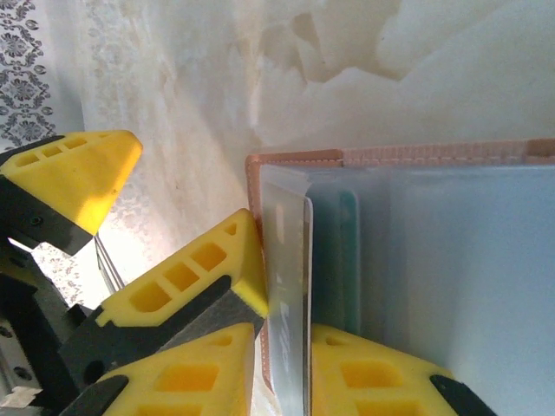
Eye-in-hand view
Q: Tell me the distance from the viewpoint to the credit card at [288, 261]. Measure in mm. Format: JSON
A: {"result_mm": 104}
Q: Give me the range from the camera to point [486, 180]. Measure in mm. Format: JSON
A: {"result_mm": 61}
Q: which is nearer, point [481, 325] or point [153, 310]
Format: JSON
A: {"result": "point [481, 325]"}
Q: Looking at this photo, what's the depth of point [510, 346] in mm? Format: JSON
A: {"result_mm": 63}
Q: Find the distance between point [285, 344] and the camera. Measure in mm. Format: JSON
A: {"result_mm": 112}
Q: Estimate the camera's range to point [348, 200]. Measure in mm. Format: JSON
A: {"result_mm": 86}
